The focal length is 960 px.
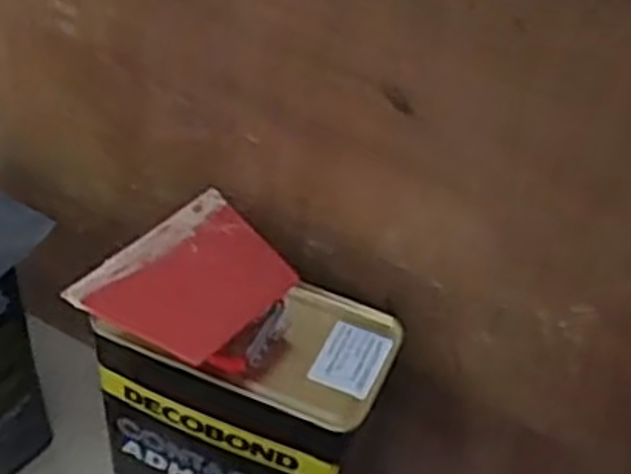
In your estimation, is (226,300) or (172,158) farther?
(172,158)

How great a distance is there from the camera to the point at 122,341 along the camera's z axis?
1.724 ft

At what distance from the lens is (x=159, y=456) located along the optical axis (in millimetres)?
595

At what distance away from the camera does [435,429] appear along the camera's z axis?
63.0cm

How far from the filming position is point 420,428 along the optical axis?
0.639 m

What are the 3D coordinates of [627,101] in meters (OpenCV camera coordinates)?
(0.130, -0.057, 0.410)

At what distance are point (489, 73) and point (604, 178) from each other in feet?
0.234

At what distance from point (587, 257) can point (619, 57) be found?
119mm

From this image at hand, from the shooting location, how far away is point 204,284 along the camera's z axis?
53.3 cm

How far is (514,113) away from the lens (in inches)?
17.73

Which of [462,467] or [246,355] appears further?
[462,467]

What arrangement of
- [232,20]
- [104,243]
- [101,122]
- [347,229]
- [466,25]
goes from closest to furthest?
[466,25] < [232,20] < [347,229] < [101,122] < [104,243]

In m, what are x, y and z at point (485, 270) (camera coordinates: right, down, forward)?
(0.092, 0.019, 0.524)

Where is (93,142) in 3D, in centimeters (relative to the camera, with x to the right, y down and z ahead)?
(-14.9, -6.3, 63.8)

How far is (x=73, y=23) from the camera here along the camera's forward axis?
58.4 centimetres

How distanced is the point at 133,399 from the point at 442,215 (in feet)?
0.693

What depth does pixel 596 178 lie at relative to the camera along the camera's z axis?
1.476ft

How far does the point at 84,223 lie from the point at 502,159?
0.371 meters

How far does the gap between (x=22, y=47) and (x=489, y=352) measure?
13.91 inches

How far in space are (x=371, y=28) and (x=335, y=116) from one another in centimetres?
6.5

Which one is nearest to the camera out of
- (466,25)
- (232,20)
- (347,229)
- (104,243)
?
(466,25)

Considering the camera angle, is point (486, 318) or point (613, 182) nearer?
point (613, 182)

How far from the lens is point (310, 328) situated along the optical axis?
0.569 metres
